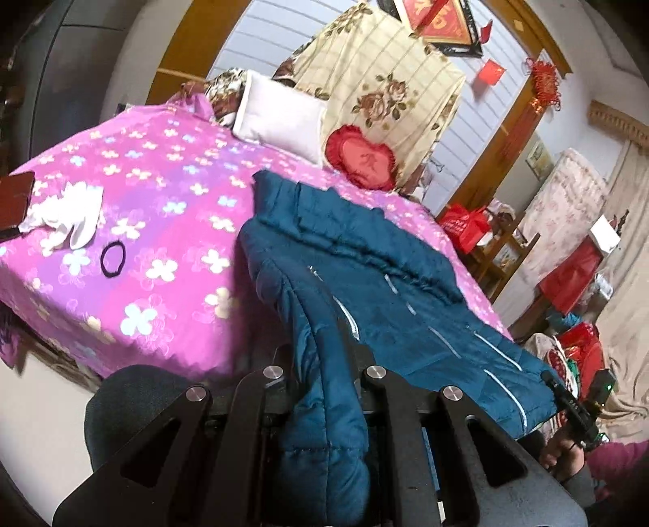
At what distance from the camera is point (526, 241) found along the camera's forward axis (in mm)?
1391

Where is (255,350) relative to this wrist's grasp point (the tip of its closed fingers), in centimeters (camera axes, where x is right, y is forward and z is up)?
(-6.7, 10.9, -5.3)

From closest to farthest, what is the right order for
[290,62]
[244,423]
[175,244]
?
[244,423], [175,244], [290,62]

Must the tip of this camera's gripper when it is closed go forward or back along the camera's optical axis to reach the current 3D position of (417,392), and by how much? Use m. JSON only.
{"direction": "back", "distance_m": 0.055}

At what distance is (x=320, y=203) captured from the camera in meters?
0.439

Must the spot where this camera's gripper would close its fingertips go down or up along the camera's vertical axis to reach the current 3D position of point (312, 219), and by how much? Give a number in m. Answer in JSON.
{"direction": "up", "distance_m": 0.108}

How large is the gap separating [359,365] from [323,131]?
1299 millimetres

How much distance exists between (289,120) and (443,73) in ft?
3.115

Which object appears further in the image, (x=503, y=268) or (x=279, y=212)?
(x=503, y=268)

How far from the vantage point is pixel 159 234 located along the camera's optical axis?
0.280 meters

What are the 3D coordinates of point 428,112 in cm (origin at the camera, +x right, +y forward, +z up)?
(60.9, 112.8, 86.4)

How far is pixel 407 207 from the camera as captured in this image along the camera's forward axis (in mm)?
1260

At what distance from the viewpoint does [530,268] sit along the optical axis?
1.453m

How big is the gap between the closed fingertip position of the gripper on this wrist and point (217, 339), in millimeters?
145

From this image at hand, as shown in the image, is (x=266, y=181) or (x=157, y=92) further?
(x=157, y=92)

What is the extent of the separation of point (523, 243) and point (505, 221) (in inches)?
11.41

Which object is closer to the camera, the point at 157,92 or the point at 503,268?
the point at 157,92

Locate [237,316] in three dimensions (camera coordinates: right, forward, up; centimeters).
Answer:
(-9.2, 25.9, -5.6)

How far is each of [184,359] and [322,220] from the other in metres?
0.295

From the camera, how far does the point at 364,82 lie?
1027 mm

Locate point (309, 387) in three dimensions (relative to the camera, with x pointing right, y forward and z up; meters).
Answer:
(-0.004, 0.078, -0.042)

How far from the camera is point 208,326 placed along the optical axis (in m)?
0.230

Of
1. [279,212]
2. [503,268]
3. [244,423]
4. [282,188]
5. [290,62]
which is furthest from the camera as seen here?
[503,268]

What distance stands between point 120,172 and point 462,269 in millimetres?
1213

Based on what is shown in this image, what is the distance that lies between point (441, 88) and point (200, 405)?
1.589 metres

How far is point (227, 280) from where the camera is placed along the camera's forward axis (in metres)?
0.290

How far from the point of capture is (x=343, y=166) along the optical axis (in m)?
1.218
